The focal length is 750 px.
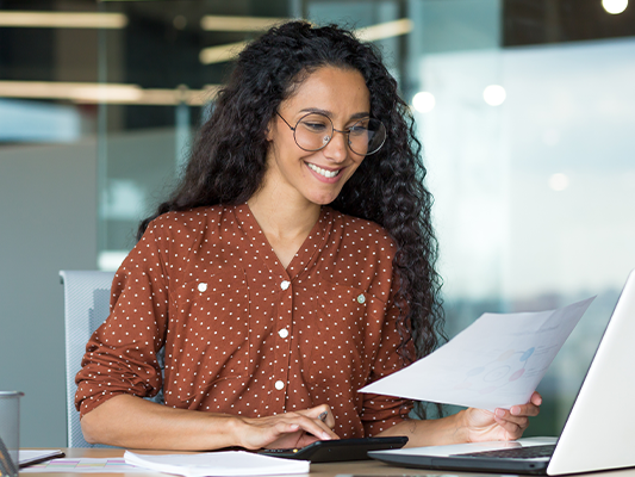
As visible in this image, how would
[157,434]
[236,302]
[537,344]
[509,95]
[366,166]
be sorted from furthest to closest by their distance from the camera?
1. [509,95]
2. [366,166]
3. [236,302]
4. [157,434]
5. [537,344]

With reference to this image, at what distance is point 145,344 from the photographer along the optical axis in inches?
52.6

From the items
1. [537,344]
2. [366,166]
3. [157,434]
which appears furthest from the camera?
[366,166]

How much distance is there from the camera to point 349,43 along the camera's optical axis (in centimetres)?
159

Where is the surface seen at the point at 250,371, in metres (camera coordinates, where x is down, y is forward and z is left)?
(0.25, 1.40, 0.13)

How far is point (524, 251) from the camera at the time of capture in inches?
131

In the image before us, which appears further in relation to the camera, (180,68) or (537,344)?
(180,68)

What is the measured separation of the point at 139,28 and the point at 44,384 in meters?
1.77

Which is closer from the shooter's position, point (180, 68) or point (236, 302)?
point (236, 302)

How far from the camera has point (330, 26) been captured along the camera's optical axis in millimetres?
1623

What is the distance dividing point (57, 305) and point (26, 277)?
22 centimetres

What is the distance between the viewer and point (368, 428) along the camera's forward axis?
1.53 meters

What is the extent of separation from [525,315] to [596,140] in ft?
8.63

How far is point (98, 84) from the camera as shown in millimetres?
3716

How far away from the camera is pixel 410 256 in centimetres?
161

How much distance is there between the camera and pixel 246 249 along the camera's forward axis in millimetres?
1497

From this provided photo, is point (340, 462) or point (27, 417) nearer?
point (340, 462)

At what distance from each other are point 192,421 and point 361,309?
19.1 inches

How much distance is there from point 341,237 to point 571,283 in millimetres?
2004

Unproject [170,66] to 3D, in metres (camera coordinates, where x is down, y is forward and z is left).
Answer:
(-0.85, 3.66, 0.72)

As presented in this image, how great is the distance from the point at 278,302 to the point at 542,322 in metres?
0.64

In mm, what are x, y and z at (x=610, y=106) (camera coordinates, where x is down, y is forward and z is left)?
(-575, 3257, -1280)

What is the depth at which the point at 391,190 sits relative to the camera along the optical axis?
171 cm
